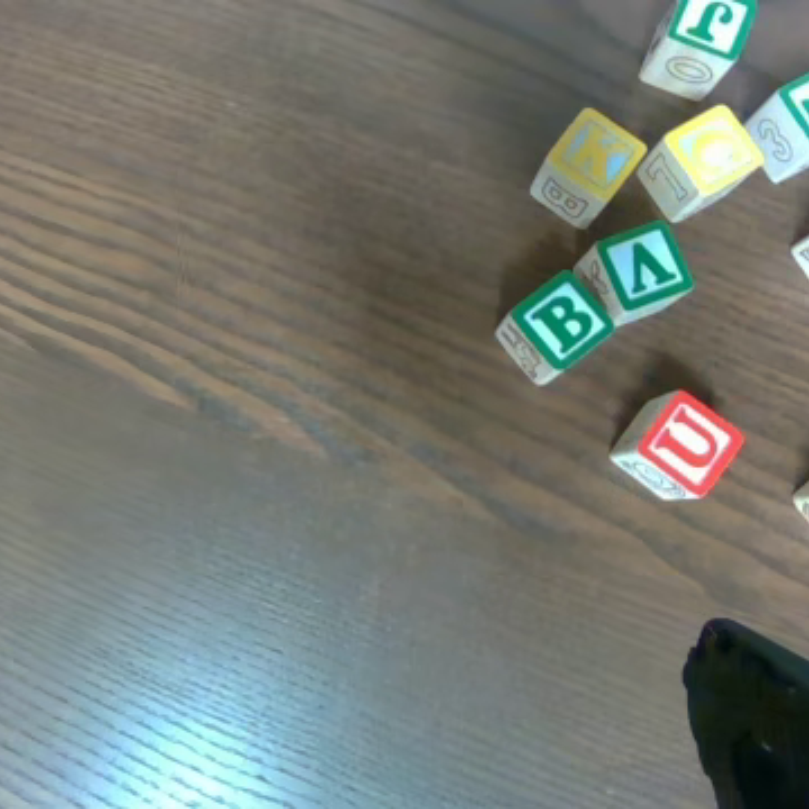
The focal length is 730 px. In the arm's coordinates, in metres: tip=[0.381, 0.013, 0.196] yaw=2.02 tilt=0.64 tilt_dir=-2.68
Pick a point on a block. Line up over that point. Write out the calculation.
Block: at (675, 450)
Going straight down, the gripper lands at: (326, 578)
Offset right in the picture: about 0.129 m
Offset up in the picture: about 0.049 m
Picture right, in the arm's axes = (cos(yaw), sin(yaw)) = (cos(2.02), sin(2.02)) = (-0.434, 0.901)
Picture up, in the arm's axes = (-sin(yaw), cos(yaw)) = (-0.901, -0.434)
Move = offset right * picture right + offset up * picture up = 0.129 * (-0.434, 0.901) + 0.049 * (-0.901, -0.434) = (-0.100, 0.095) m
Goal = tip + move = (0.381, 0.013) + (-0.100, 0.095) = (0.281, 0.108) m
Length of the move = sqrt((-0.100)^2 + 0.095^2) = 0.138 m
Lined up before the move (within 0.02 m)? 0.138 >= 0.02, so no
